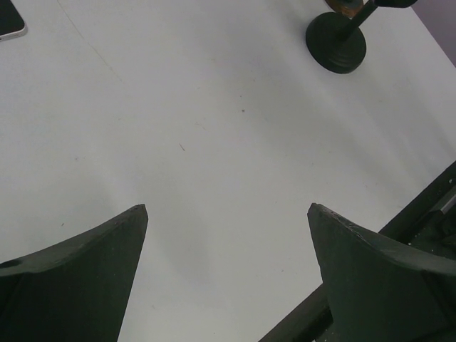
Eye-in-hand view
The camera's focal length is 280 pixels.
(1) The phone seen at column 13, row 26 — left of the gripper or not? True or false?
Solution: true
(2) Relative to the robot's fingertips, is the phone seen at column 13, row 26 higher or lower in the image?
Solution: higher
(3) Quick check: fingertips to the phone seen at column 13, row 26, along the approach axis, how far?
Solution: 0.249 metres
